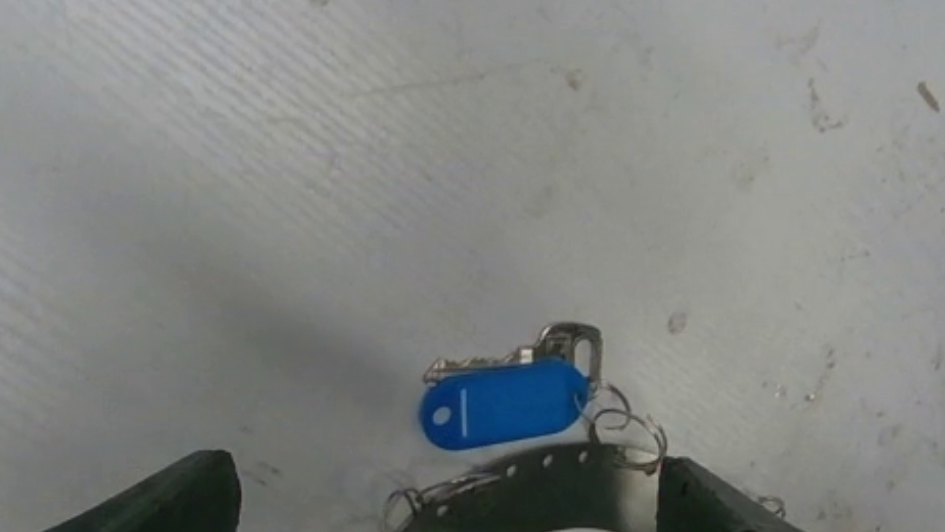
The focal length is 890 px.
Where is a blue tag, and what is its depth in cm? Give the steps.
Position in the image: (500, 406)
Endpoints: (419, 420), (588, 389)
Size in pixels = sqrt((588 - 419)^2 + (420 - 389)^2) = 172 px
True size ≈ 5.0 cm
Distance from the camera = focal length * true size / size in pixels = 890 * 5.0 / 172 = 25.9 cm
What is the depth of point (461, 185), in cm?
23.0
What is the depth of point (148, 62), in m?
0.198
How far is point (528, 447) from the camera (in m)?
0.257
